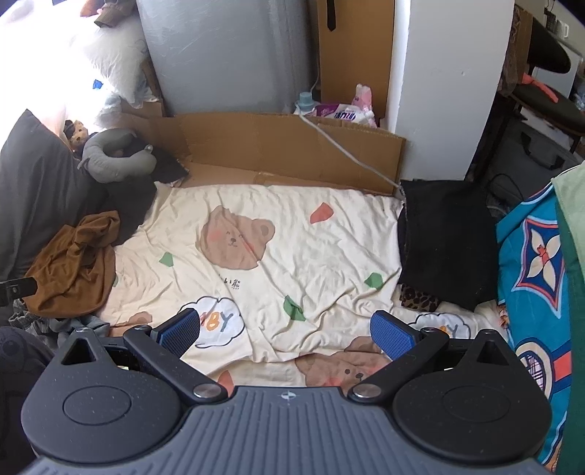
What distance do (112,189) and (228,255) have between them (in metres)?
0.467

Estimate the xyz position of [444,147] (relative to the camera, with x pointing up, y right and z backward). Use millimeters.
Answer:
(264, 387, -586)

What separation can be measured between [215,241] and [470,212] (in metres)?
0.654

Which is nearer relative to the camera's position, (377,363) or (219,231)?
(377,363)

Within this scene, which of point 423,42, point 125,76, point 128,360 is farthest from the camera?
point 125,76

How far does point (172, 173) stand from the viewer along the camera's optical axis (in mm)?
855

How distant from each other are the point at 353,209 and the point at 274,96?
398mm

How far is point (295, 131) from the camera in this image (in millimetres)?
697

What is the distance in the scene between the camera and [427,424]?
4.3cm

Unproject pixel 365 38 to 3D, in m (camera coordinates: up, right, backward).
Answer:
(0.665, 0.227, -0.639)

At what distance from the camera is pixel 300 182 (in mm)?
814

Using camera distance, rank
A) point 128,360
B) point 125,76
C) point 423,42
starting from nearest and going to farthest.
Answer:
point 128,360 → point 423,42 → point 125,76

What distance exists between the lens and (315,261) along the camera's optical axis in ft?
2.128

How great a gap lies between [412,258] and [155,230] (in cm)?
69.1

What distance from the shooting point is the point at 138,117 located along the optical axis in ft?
2.466

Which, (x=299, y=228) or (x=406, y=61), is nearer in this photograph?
(x=406, y=61)

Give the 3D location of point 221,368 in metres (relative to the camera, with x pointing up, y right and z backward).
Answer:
(-0.238, -0.145, -0.501)

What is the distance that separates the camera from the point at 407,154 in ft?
2.094

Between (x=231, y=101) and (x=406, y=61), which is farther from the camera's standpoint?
(x=231, y=101)

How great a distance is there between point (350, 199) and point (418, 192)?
0.646ft

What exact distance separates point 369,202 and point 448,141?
27.9 centimetres

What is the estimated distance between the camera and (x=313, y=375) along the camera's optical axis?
0.493 m

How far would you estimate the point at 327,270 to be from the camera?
632mm
